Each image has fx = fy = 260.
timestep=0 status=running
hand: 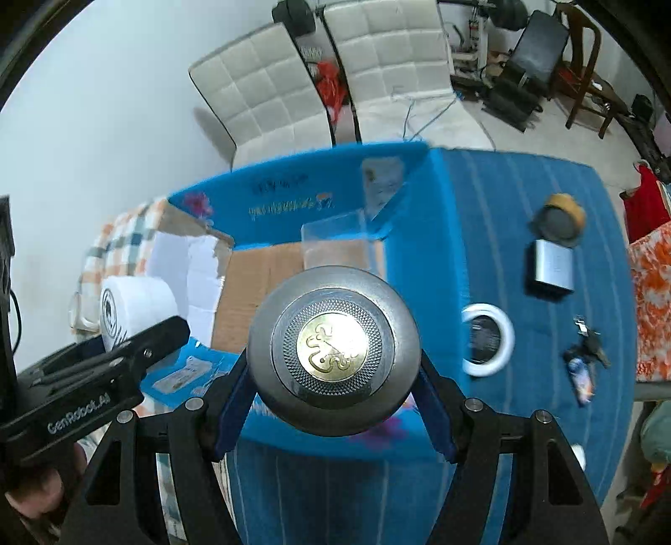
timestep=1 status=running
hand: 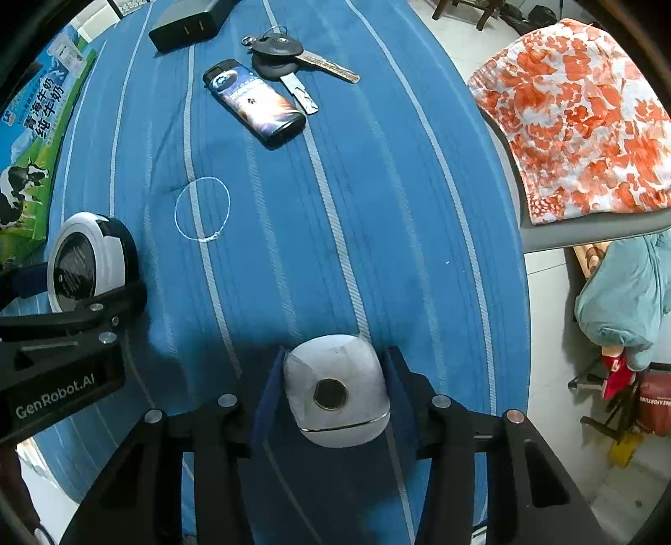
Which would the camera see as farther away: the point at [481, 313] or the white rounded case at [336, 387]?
point at [481, 313]
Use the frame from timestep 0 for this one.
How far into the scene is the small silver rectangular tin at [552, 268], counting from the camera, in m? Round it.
0.22
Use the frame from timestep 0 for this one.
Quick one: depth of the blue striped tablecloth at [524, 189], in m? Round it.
0.27
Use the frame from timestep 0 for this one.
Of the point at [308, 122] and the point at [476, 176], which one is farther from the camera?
point at [308, 122]
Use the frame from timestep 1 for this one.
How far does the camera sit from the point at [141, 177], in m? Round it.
0.12
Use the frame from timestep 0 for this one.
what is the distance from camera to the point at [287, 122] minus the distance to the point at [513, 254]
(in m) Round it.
0.59
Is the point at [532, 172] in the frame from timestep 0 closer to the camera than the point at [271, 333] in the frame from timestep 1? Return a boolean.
False
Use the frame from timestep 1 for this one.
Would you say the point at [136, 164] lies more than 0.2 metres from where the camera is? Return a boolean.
False
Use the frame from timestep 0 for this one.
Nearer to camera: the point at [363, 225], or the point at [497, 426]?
point at [497, 426]
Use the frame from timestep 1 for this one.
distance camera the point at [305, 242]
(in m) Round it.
0.12
